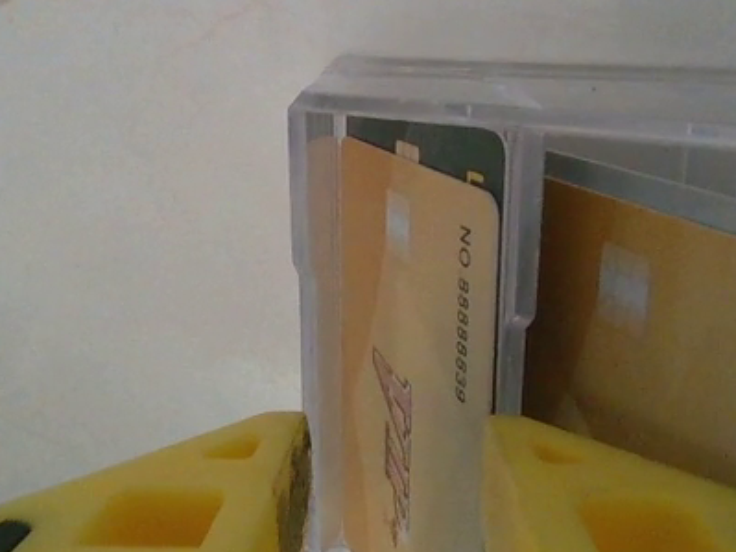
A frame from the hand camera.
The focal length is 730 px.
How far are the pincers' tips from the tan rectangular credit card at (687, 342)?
Approximately 39mm.
